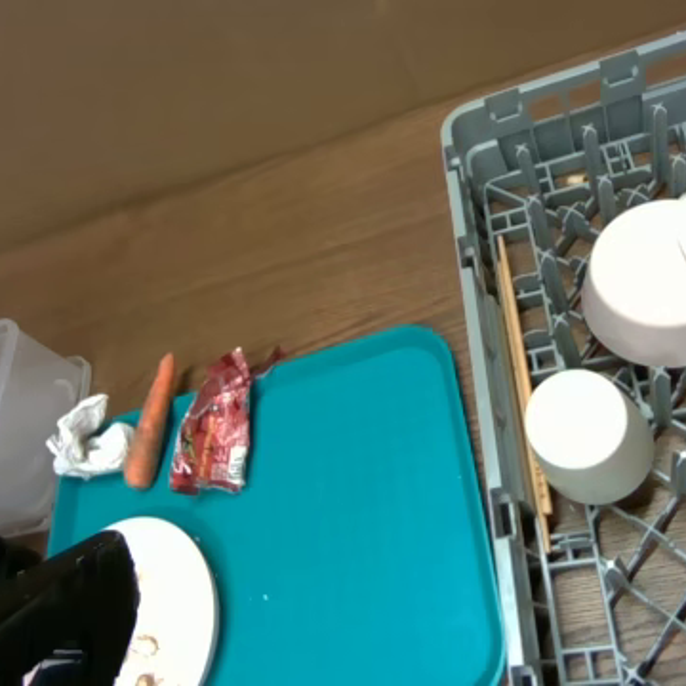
Along the gripper's pointing direction, the white cup at <587, 427> lies ahead of the fingertips by 22 cm.
To line the gripper up with the white cup at <587, 427>, it needs to move 9 cm right.
